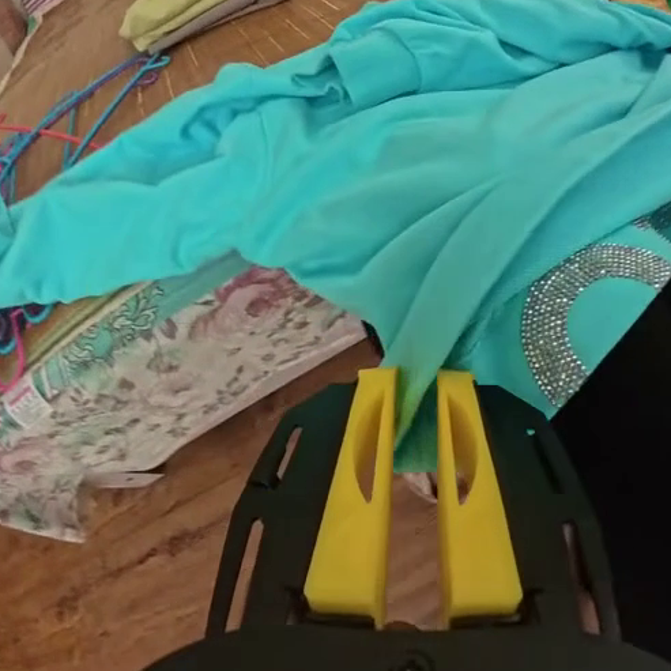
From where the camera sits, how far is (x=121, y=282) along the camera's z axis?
11.73 inches

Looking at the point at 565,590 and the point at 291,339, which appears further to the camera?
the point at 291,339

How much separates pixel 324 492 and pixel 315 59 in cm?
37.8

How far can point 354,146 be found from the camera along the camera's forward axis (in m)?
0.250

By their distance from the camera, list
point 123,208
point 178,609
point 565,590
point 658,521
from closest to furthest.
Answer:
point 565,590 < point 658,521 < point 123,208 < point 178,609

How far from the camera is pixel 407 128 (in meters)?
0.238

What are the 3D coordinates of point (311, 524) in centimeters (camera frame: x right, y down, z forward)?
(-0.6, 3.8, 7.3)

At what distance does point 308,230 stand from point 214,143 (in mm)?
152

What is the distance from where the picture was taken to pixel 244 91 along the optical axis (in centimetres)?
30.1

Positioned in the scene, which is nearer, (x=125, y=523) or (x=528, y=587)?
(x=528, y=587)

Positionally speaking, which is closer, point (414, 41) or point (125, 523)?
point (414, 41)

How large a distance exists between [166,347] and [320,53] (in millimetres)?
310

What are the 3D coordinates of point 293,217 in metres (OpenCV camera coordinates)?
(-0.030, -0.078, 0.252)

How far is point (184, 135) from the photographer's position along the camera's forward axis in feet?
1.037

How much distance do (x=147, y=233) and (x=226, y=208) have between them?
0.237 feet

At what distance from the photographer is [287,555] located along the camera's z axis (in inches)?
2.66

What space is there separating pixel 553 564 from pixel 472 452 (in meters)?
0.033

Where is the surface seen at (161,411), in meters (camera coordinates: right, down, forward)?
(-0.216, 0.087, 0.448)

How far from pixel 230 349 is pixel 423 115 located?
0.294 m

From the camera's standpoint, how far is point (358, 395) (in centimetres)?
10.6

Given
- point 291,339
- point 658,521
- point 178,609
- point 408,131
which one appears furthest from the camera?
point 178,609

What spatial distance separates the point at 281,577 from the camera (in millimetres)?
63

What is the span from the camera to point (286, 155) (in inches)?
10.63
